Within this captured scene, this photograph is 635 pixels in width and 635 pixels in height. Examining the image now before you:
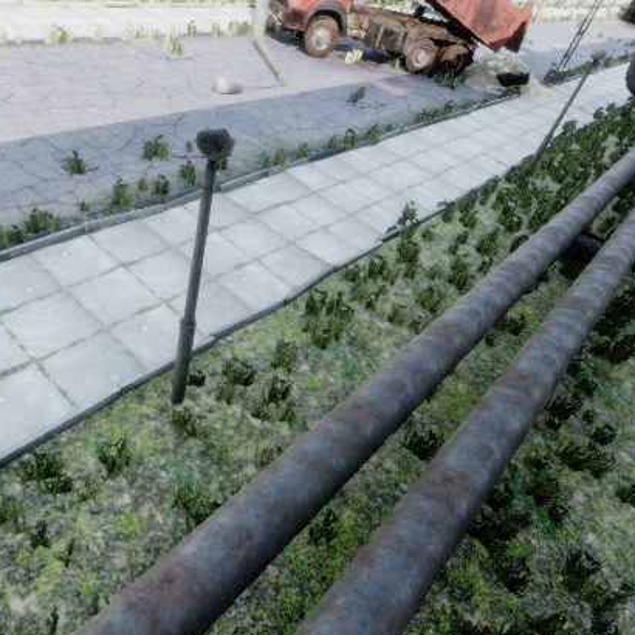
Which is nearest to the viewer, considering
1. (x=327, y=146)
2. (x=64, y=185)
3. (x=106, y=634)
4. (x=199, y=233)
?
(x=106, y=634)

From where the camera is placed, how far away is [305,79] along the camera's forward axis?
16.9 meters

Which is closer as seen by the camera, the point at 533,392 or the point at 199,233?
the point at 199,233

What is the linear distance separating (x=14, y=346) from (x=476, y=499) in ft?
17.9

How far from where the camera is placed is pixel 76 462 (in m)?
4.97

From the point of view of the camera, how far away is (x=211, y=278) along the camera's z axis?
785 cm

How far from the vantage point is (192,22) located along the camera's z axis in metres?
17.2

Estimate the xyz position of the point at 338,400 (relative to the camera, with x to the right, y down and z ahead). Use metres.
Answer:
(0.25, 1.11, 6.71)

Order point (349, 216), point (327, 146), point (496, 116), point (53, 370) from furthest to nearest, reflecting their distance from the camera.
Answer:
point (496, 116)
point (327, 146)
point (349, 216)
point (53, 370)

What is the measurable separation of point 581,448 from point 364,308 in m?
3.62

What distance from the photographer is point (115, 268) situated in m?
7.36

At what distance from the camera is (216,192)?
9.86 meters

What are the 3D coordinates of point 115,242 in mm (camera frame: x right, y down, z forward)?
(-3346, -1235, 7825)

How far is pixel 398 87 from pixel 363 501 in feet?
56.4

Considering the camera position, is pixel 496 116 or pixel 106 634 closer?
pixel 106 634

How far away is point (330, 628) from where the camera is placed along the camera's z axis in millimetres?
3440

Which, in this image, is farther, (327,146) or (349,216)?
(327,146)

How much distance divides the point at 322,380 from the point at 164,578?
3872 mm

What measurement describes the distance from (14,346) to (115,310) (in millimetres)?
1395

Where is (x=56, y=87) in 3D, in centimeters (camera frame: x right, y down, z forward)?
(-644, -566, 1156)

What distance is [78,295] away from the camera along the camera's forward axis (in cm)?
673

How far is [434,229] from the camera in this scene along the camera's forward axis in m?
11.2

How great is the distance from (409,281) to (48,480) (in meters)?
6.79
